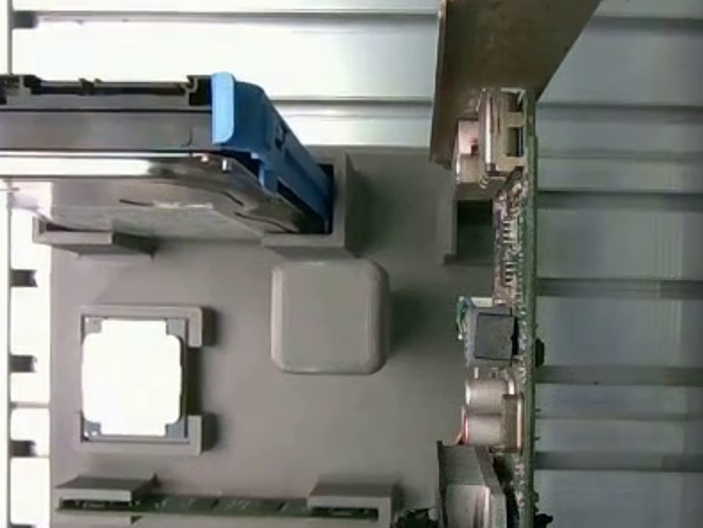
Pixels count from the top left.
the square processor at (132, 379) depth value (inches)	12.3
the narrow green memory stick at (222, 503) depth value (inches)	12.0
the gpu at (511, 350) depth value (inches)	5.4
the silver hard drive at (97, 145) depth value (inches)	7.1
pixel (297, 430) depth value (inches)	12.5
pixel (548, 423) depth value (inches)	12.1
